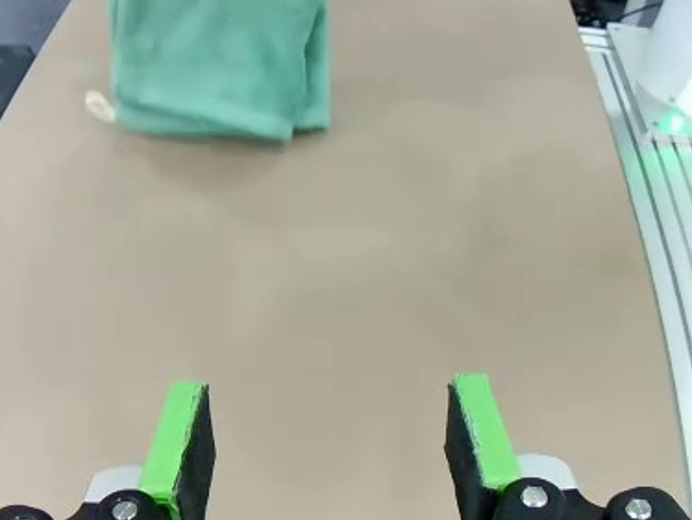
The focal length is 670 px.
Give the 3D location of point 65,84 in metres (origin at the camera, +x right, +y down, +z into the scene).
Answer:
(-0.286, -0.178, 0.629)

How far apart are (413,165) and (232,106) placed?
6.40 inches

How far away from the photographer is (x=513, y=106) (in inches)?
24.43

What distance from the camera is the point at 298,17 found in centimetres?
52.4

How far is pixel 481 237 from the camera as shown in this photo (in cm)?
52.9

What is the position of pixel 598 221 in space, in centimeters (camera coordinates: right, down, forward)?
(21.4, -3.2, 54.2)

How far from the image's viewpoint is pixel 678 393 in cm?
60.1

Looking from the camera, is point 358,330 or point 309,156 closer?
point 358,330

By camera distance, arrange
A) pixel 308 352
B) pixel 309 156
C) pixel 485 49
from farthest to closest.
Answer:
pixel 485 49 > pixel 309 156 > pixel 308 352

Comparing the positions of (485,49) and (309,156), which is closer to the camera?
(309,156)

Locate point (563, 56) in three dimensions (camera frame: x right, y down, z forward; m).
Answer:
(0.234, -0.216, 0.672)

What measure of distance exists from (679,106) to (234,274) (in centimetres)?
65.0

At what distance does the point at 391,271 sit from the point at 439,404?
112mm

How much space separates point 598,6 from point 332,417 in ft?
7.712

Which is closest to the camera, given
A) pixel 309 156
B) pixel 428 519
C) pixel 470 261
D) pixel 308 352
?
pixel 428 519

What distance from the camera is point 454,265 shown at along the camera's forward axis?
51.2 cm

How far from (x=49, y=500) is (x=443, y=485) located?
0.257 metres

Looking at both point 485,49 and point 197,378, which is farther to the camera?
point 485,49

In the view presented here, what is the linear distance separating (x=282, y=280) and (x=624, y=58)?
2.155 ft

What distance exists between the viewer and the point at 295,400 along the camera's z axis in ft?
1.459

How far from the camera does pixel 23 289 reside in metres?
0.486

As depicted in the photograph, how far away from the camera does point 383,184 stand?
559 mm

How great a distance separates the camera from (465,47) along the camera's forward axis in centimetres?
67.4
